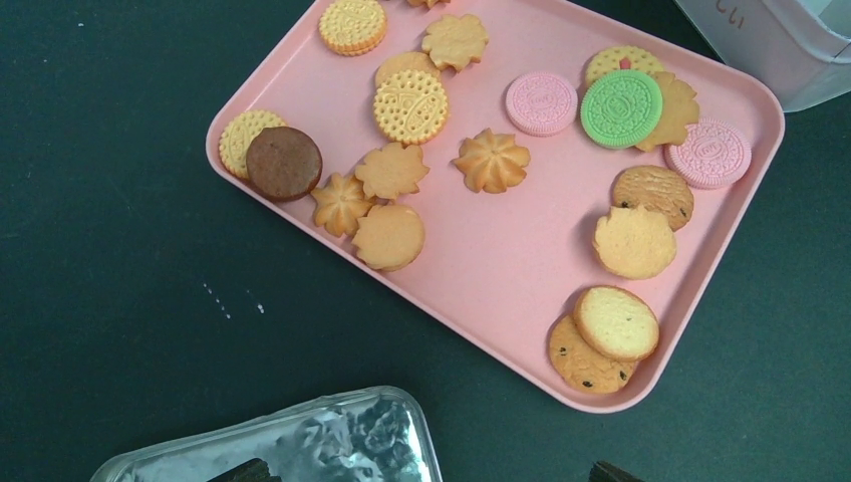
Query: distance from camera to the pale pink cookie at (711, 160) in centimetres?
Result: 24.7
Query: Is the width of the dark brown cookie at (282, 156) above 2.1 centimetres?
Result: yes
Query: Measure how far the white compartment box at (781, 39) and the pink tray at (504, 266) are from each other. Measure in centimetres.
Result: 19.3
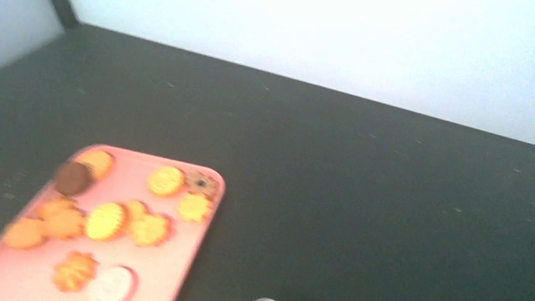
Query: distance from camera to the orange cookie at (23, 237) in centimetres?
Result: 37.7
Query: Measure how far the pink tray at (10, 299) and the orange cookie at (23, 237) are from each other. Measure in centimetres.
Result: 6.6
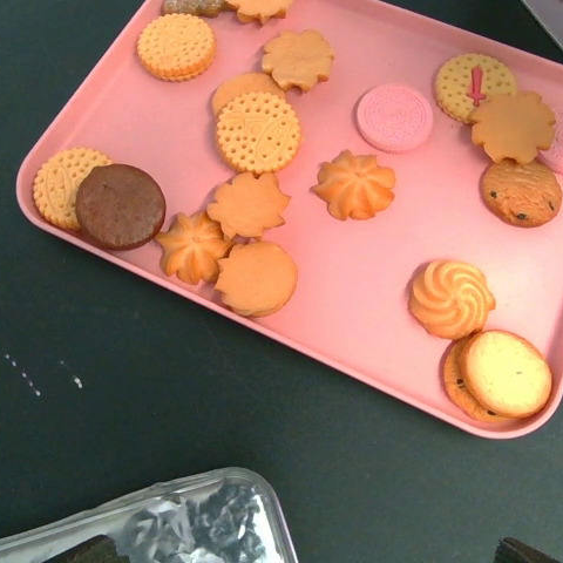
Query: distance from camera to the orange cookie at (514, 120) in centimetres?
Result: 28.4
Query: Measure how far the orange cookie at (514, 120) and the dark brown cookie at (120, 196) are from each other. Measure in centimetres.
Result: 21.7
